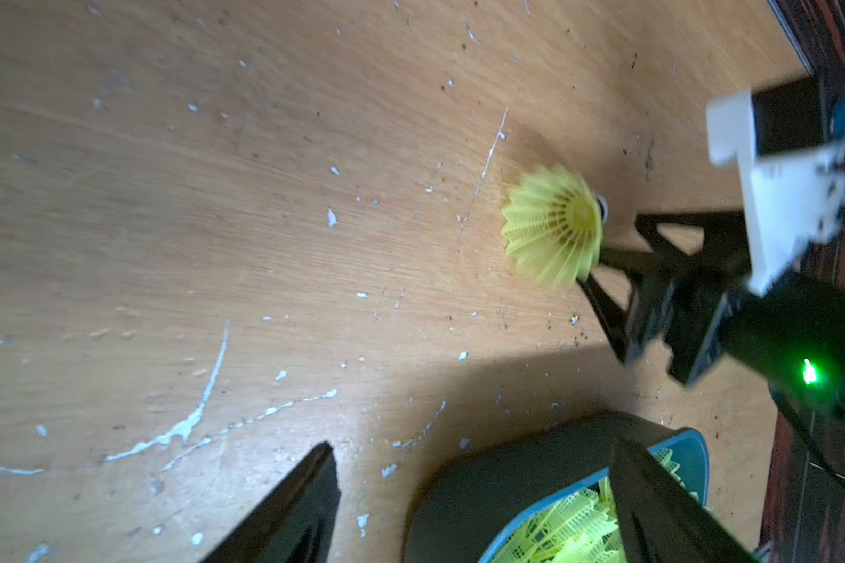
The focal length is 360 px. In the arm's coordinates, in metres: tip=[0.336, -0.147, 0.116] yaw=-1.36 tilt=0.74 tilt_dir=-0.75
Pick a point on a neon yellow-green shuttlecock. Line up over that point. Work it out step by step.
Neon yellow-green shuttlecock: at (554, 219)
Spot straight below the gripper: (336, 347)
Gap right in the image ≈ 0.141 m
Gap up in the image ≈ 0.061 m
Image right, in the arm's axes = (cos(yaw), sin(yaw)) = (cos(-1.36), sin(-1.36)) = (0.209, -0.978)
Image up, in the arm's axes = (-sin(yaw), cos(yaw)) = (0.978, 0.209)
Move = gap right * image right + gap up * image up = 0.141 * (0.209, -0.978) + 0.061 * (0.978, 0.209) = (0.089, -0.125) m
New position = tip + move = (0.336, -0.147) + (0.089, -0.125) = (0.425, -0.272) m
Length of the move = sqrt(0.089^2 + (-0.125)^2) = 0.153 m
Lined up before moving (within 0.02 m)? 0.153 >= 0.02, so no
